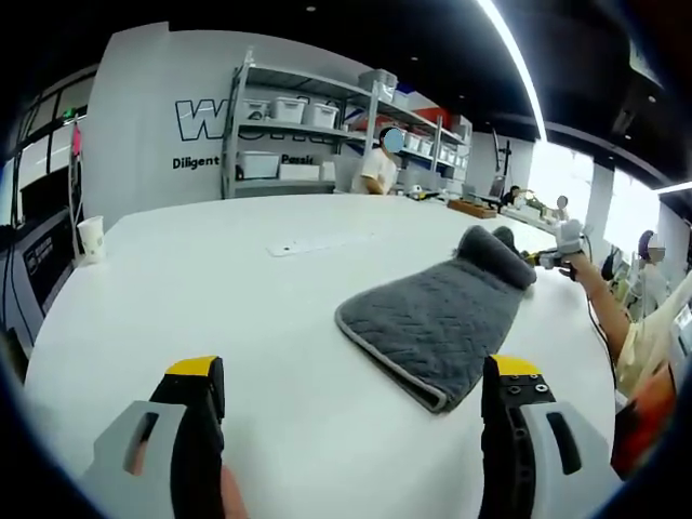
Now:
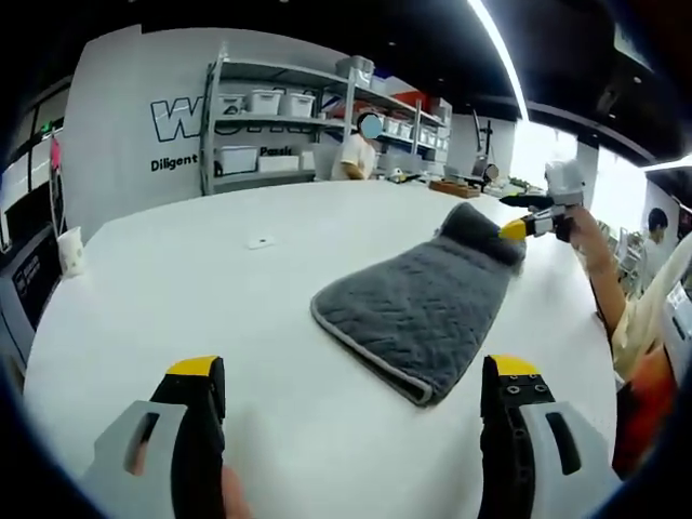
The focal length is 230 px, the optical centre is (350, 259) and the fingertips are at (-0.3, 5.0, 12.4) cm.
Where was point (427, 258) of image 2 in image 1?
[445, 277]
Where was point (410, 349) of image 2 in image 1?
[427, 360]
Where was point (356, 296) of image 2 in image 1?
[379, 309]
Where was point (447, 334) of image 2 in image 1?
[461, 349]
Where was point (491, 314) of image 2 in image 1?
[502, 332]
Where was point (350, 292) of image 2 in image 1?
[373, 305]
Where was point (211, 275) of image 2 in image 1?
[235, 278]
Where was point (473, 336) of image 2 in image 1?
[484, 352]
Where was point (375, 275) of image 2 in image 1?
[397, 290]
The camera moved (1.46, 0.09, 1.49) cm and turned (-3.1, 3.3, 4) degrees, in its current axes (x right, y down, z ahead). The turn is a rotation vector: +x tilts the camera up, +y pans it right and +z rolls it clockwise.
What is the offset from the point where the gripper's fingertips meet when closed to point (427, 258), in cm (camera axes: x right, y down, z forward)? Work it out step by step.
In image 1: (445, 277)
Lens distortion: small
Corrected for the turn = (445, 277) rotated by (3.1, -3.3, -4) degrees = (430, 258)
Parallax in x = 430 − 427 = 3 px, too small to triangulate
Depth by eye ≈ 33.7 cm
Right of the camera ≈ 11.8 cm
Down from the camera ≈ 0.0 cm
Offset = (right, down, depth) − fingertips = (11.8, 0.0, 33.7) − (-0.3, 5.0, 12.4) = (12.1, -5.0, 21.3) cm
Between the fingers? no
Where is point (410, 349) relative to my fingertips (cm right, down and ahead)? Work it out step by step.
In image 1: (427, 360)
Lens distortion: too large to triangulate
Depth by eye ≈ 17.7 cm
Right of the camera ≈ 5.0 cm
Down from the camera ≈ 7.5 cm
Offset = (right, down, depth) − fingertips = (5.0, 7.5, 17.7) − (-0.3, 5.0, 12.4) = (5.3, 2.5, 5.3) cm
Between the fingers? no
